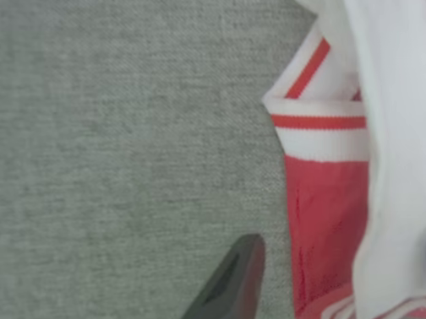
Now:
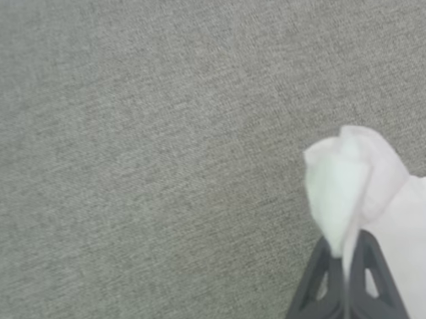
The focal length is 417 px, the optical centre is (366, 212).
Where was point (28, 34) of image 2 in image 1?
out of view
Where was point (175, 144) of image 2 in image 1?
out of view
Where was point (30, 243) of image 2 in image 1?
out of view
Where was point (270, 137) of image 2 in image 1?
out of view
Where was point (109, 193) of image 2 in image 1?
out of view
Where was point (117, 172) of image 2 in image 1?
out of view
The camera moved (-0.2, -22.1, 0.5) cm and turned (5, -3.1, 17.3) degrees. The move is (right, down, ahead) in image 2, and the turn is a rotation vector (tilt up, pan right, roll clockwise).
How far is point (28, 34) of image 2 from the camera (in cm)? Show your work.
Match in image 1: out of view, so can't triangulate
Estimated depth ≈ 18.5 cm
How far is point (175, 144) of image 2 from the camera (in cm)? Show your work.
Match in image 1: out of view, so can't triangulate
Estimated depth ≈ 17.3 cm
